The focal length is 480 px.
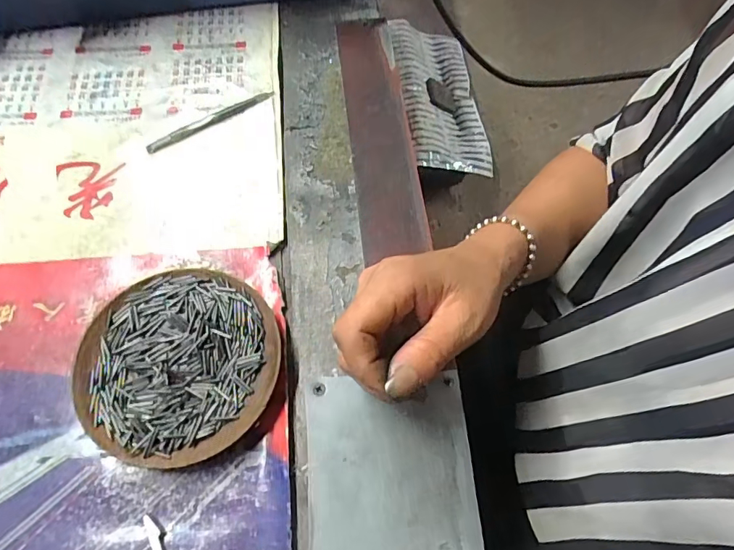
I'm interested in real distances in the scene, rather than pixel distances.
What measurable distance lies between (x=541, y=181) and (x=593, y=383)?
156 mm

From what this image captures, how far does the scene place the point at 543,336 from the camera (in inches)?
13.88

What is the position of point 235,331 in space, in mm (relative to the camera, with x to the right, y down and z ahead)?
(-82, 35, 301)

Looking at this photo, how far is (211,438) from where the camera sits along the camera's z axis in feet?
0.900

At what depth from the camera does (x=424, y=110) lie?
3.553 ft

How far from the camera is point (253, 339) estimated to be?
298 millimetres

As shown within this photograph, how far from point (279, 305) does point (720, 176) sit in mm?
265

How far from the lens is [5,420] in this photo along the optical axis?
28.5 cm

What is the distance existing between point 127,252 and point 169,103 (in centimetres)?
13.2

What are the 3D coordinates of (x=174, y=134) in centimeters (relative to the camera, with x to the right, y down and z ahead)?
(-14.8, -10.8, 36.6)

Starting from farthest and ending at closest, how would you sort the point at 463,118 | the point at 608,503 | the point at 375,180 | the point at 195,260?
the point at 463,118
the point at 375,180
the point at 195,260
the point at 608,503

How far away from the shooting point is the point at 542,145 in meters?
1.244

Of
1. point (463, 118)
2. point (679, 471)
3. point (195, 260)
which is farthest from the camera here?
point (463, 118)

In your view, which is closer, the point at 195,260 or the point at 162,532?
the point at 162,532

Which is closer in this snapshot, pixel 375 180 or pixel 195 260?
pixel 195 260

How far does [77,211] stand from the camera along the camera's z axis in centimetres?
34.1

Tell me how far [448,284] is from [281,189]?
165 millimetres

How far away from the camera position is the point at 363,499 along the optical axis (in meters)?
0.271

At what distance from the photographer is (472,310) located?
0.842 ft

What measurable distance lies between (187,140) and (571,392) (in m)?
0.341

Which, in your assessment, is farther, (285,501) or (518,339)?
(518,339)

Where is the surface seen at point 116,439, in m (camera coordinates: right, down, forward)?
(-0.141, 0.092, 0.271)

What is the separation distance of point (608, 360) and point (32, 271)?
1.255 feet
